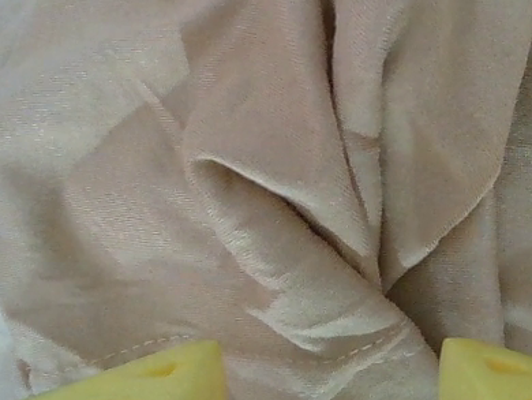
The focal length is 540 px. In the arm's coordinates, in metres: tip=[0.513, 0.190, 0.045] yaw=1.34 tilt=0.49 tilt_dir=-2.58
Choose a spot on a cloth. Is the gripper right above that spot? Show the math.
Cloth: at (383, 96)
Going straight down, the gripper lands at: (346, 346)
Error right in the picture ≈ 0.006 m
Error up in the picture ≈ 0.047 m
Picture right, in the arm's axes = (cos(yaw), sin(yaw)) = (cos(1.34), sin(1.34)) = (0.229, 0.973)
Picture up, in the arm's axes = (-sin(yaw), cos(yaw)) = (-0.973, 0.229)
Move = error right × picture right + error up × picture up = 0.006 × (0.229, 0.973) + 0.047 × (-0.973, 0.229) = (-0.044, 0.017) m
Goal = tip + move = (0.513, 0.190) + (-0.044, 0.017) = (0.469, 0.207) m
Distance to move = √((-0.044)² + 0.017²) = 0.047 m
Lined up (within 0.02 m)? 0.047 ≥ 0.02, so no
